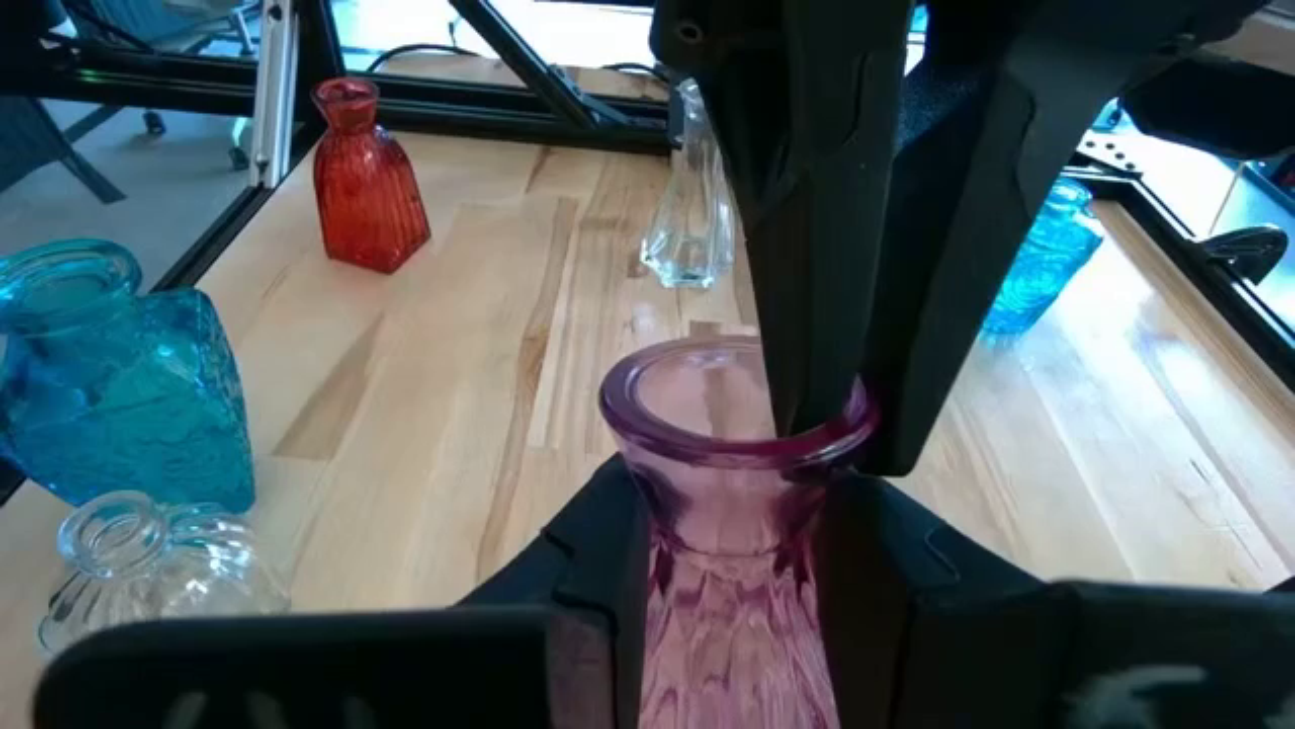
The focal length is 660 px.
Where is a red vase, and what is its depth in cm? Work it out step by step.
Location: (367, 189)
Edge pixels: (352, 77), (381, 270)
Size in pixels = sqrt((381 - 352)^2 + (270 - 77)^2) = 195 px
Actual size ≈ 11.8 cm
Distance = focal length * actual size / size in pixels = 660 * 11.8 / 195 = 39.9 cm
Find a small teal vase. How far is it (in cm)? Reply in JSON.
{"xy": [124, 414], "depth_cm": 23.3}
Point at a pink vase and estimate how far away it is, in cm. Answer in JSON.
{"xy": [731, 478], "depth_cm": 7.8}
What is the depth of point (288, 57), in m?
0.507
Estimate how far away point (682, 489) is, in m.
0.081
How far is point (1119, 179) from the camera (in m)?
0.599
